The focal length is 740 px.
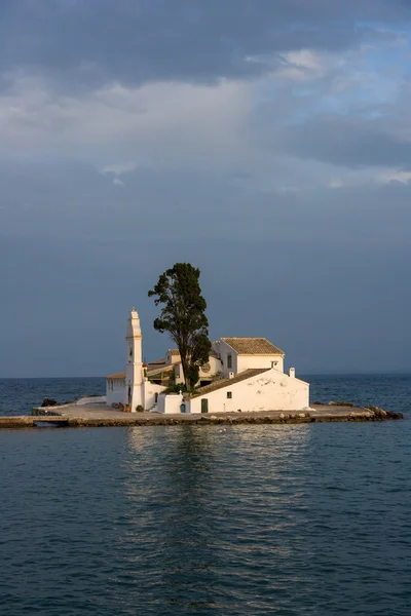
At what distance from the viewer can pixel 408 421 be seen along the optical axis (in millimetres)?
68250

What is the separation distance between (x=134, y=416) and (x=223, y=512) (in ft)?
113

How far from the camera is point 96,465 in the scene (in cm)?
4147

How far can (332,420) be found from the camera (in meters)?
63.9

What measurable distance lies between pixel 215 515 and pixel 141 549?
5.15 metres

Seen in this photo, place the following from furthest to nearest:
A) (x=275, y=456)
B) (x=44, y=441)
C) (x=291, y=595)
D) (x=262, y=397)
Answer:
(x=262, y=397), (x=44, y=441), (x=275, y=456), (x=291, y=595)

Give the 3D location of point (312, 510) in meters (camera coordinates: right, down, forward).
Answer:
(4.34, 8.21, 29.89)

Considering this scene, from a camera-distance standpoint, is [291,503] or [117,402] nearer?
[291,503]

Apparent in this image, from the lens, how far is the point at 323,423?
2450 inches

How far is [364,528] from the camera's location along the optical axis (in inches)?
1062

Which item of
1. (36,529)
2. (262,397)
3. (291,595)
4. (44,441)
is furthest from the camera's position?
(262,397)

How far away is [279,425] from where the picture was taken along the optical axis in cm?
5969

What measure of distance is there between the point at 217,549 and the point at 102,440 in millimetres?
28467

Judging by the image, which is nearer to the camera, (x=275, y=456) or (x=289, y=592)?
(x=289, y=592)

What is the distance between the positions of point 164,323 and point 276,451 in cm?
2507

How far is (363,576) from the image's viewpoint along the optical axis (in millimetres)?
21531

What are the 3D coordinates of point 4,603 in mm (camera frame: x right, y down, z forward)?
(-5370, 7897, 19750)

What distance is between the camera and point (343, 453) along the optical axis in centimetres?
4603

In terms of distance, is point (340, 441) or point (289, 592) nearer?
point (289, 592)

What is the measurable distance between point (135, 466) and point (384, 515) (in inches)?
627

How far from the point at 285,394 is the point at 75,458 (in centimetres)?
2605

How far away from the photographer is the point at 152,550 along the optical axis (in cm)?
2441

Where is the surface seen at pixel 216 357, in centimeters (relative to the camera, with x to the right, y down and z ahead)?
(108, 497, 7369)
